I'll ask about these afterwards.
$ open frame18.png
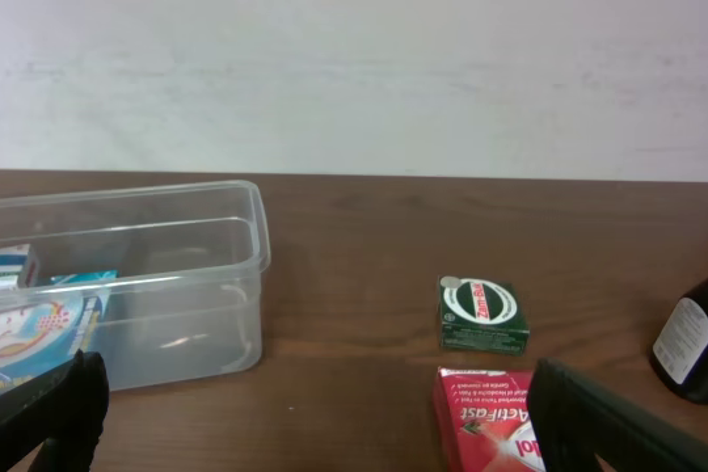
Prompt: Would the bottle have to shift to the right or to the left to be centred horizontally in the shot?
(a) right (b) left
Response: (b) left

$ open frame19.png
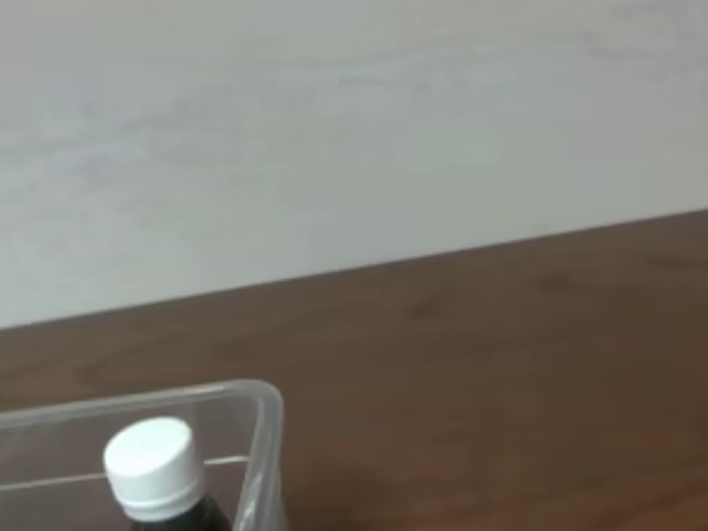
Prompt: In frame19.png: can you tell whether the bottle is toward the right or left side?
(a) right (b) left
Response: (b) left

